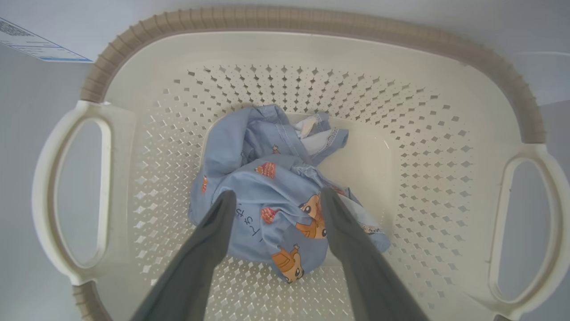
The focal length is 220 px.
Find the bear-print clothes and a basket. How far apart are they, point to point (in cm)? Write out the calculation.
Bear-print clothes: at (250, 179), depth ≈ 21.2 cm
Basket: at (311, 22), depth ≈ 12.8 cm
Offset across the image ≈ 11.4 cm
Depth offset = 21.2 − 12.8 = 8.4 cm
Total distance = √(offset across the image² + depth offset²) = √(11.4² + 8.4²) = 14.2 cm
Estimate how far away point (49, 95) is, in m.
0.274
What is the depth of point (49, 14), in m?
0.133
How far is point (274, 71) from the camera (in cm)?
17.6
